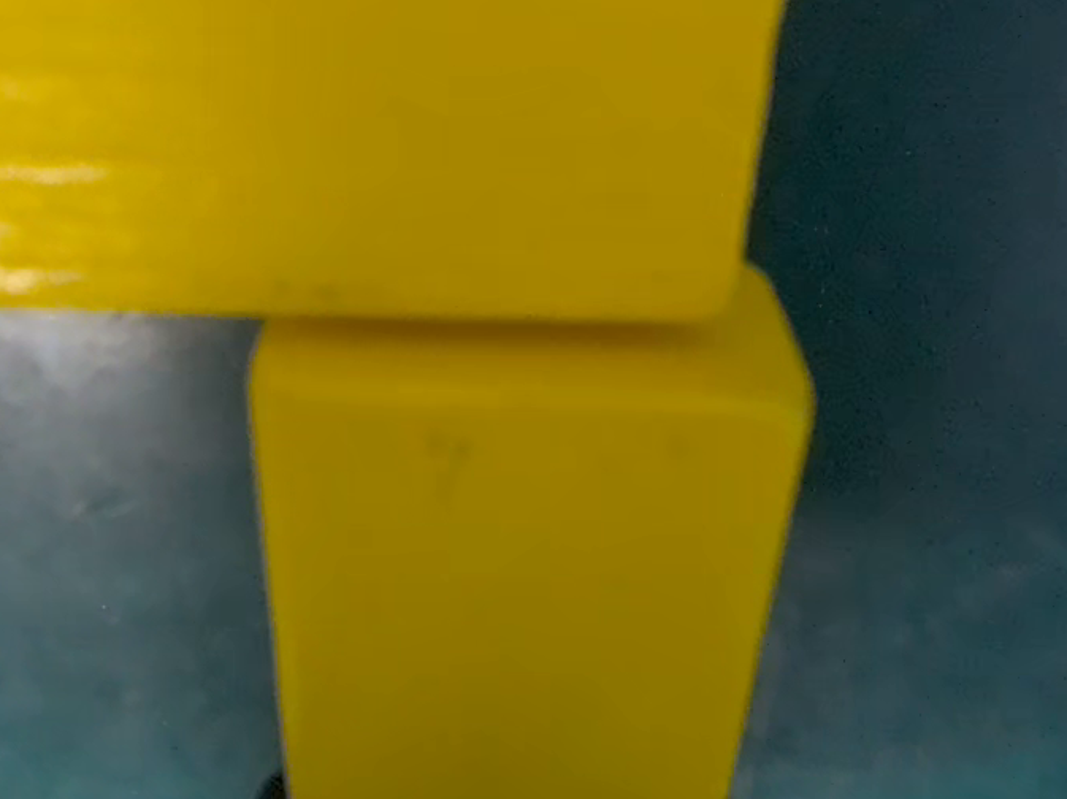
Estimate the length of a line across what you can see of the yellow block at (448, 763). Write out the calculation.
Real size ~ 3.0 cm
Edge pixels: (290, 779), (741, 734)
Apparent size = sqrt((741 - 290)**2 + (779 - 734)**2) = 453 px
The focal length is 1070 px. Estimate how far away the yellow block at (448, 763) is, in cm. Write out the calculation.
Distance from the camera = focal length * real size / apparent size = 1070 * 3.0 / 453 = 7.1 cm
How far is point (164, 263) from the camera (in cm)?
5.4
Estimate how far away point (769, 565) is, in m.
0.062
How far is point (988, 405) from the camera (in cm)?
7.6
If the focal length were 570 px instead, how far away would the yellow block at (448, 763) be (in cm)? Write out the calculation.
Distance from the camera = focal length * real size / apparent size = 570 * 3.0 / 453 = 3.8 cm
